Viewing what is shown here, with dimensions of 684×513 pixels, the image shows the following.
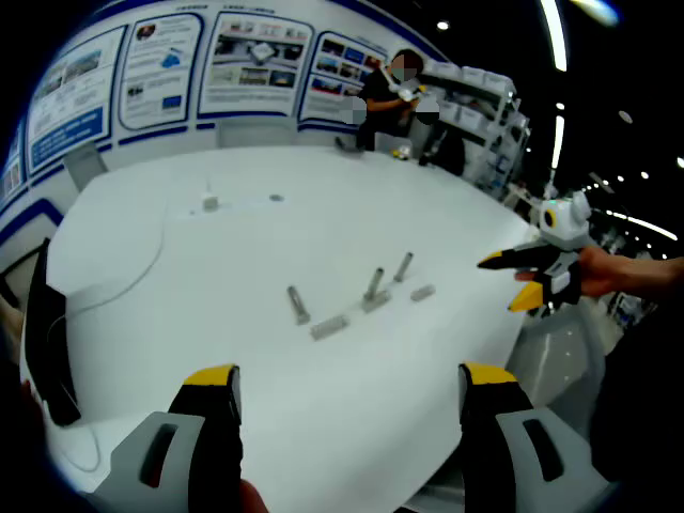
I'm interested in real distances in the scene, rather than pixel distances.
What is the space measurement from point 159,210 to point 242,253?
0.279 m

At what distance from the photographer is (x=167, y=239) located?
1.059ft

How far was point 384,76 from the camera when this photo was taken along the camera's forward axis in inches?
47.10

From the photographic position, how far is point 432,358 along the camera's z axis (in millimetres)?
280

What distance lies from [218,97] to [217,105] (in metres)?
0.071

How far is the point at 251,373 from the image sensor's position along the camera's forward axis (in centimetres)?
21.1

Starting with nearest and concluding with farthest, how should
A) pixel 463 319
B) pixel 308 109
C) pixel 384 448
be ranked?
1. pixel 384 448
2. pixel 463 319
3. pixel 308 109

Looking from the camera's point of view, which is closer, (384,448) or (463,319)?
(384,448)

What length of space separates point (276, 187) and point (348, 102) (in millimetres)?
2220

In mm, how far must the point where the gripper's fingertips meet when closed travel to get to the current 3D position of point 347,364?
149

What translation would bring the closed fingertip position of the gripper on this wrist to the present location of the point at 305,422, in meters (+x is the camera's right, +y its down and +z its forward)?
(-0.045, 0.104, 0.069)

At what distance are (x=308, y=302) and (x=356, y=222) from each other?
0.880ft

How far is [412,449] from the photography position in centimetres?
17.6

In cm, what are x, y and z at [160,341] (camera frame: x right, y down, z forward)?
(-22.6, 9.7, 19.5)

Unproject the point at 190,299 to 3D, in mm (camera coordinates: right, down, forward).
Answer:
(-213, 52, 255)

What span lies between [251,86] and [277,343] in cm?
217.1

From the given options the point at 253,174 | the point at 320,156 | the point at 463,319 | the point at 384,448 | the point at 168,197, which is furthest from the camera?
the point at 320,156

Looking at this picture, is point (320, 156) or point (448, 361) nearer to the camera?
point (448, 361)

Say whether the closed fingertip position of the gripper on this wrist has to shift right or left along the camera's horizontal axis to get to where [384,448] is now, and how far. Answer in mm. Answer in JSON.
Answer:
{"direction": "right", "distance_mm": 36}

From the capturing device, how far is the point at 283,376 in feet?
0.720

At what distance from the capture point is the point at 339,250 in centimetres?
42.1

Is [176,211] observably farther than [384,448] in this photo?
Yes

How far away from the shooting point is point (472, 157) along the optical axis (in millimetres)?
2046

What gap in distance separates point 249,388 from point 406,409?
177 millimetres

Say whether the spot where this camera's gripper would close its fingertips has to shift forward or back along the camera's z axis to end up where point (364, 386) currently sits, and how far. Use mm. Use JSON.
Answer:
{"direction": "forward", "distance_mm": 117}

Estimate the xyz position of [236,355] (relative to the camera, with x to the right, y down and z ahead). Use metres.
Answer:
(-0.125, 0.107, 0.222)

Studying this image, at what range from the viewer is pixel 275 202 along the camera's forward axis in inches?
20.15
